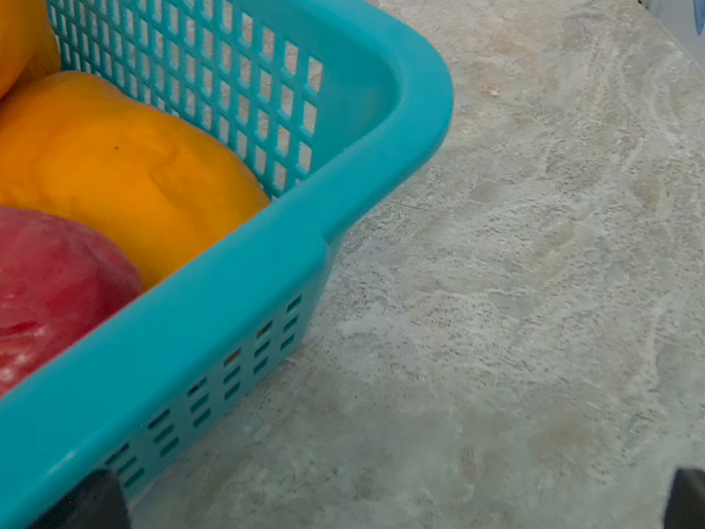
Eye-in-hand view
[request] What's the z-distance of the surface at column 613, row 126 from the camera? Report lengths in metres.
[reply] 0.282 metres.
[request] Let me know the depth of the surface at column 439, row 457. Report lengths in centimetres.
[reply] 19.1 centimetres.
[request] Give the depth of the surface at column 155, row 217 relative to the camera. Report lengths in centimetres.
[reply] 16.6 centimetres.
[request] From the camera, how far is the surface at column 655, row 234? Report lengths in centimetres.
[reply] 24.1 centimetres.
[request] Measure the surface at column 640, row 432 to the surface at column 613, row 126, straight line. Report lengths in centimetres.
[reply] 15.5 centimetres.
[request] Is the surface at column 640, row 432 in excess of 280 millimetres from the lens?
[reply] Nope.
